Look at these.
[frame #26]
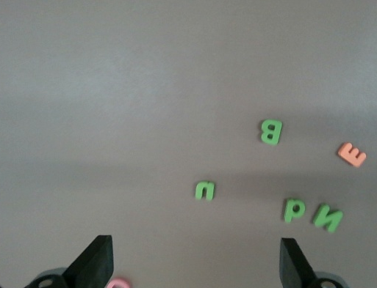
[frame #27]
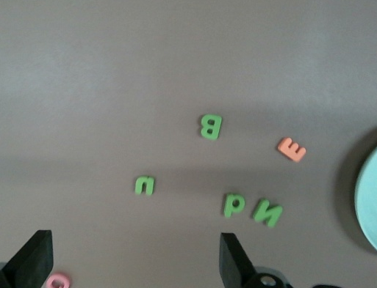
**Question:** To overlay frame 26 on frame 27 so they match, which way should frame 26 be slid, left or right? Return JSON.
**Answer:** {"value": "left"}

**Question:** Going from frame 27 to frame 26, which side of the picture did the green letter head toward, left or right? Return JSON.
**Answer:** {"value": "right"}

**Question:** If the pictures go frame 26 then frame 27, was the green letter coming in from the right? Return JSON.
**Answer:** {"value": "yes"}

